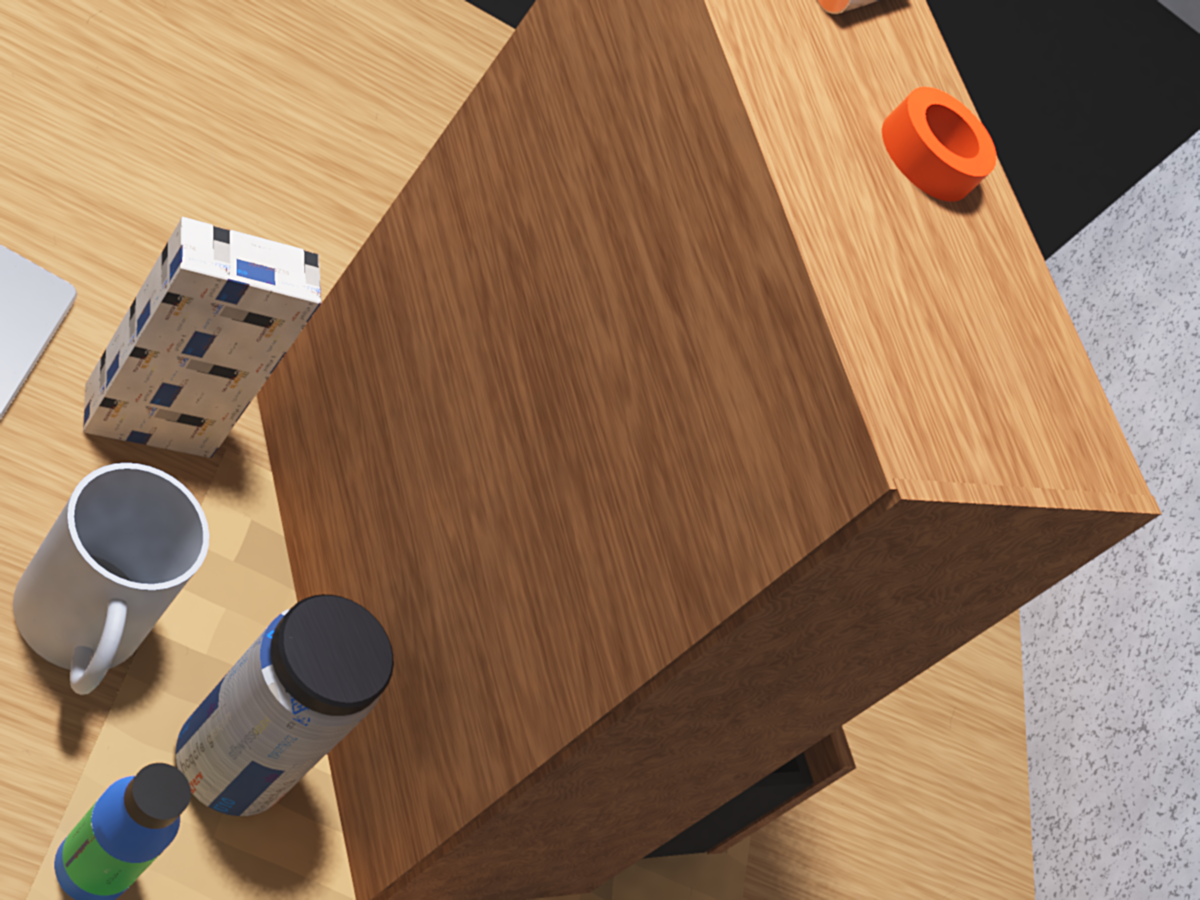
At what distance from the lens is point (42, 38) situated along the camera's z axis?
4.039 ft

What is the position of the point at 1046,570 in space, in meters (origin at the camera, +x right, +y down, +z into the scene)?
(0.202, 0.054, 0.785)

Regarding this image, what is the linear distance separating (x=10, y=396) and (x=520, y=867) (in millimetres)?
416

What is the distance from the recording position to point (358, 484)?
1034mm

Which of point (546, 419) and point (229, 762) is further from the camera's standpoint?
point (229, 762)

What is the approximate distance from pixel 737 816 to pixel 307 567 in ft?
1.019

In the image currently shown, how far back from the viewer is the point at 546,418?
2.855 feet

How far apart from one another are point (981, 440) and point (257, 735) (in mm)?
424

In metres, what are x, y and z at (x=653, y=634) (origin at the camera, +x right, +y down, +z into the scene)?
(0.024, 0.084, 0.787)

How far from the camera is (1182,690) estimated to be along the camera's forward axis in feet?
4.131

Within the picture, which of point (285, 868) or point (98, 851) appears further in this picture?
point (285, 868)

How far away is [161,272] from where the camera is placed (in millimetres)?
990

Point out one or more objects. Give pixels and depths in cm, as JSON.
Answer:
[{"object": "jar", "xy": [285, 704], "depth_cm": 89.5}]

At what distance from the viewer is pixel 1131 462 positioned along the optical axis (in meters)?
0.769

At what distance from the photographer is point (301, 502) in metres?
1.096

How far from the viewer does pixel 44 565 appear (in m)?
0.947

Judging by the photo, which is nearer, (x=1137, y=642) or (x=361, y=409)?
(x=361, y=409)

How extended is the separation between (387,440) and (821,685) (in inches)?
12.05
